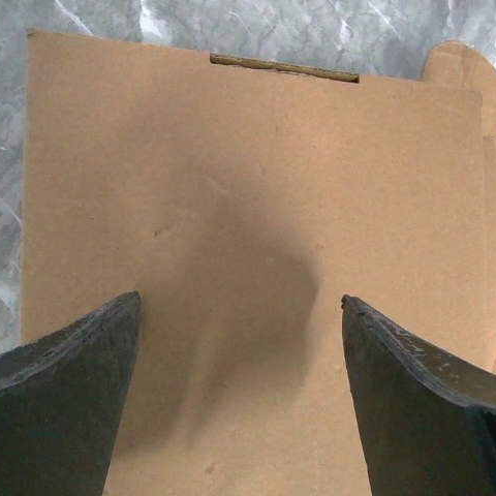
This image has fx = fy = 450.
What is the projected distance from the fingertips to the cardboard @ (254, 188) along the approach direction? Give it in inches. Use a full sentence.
Moving straight along its axis, the tool tip reaches the level of the cardboard @ (254, 188) after 1.5 inches.

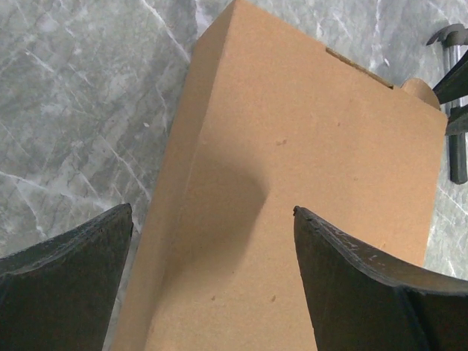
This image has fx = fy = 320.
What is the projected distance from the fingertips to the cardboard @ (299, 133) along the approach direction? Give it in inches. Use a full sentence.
Moving straight along its axis, the tool tip reaches the level of the cardboard @ (299, 133) after 2.0 inches.

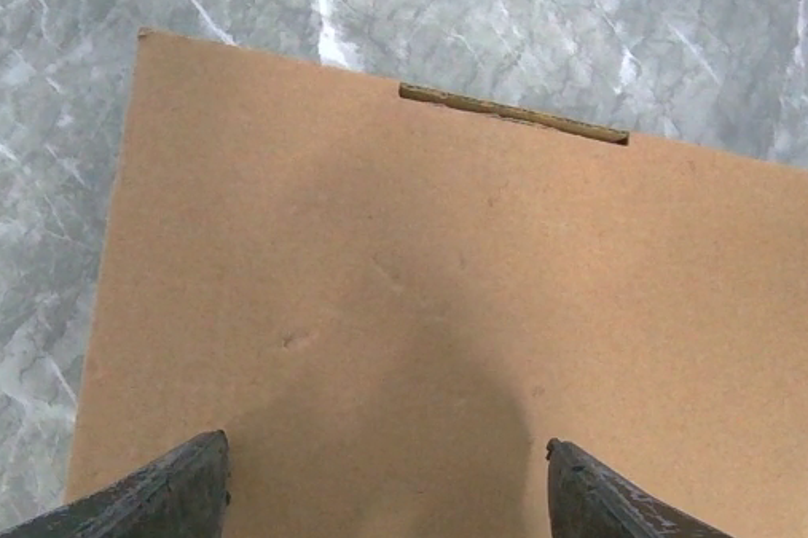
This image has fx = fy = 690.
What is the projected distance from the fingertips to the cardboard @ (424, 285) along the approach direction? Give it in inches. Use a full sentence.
Moving straight along its axis, the tool tip reaches the level of the cardboard @ (424, 285) after 1.4 inches.

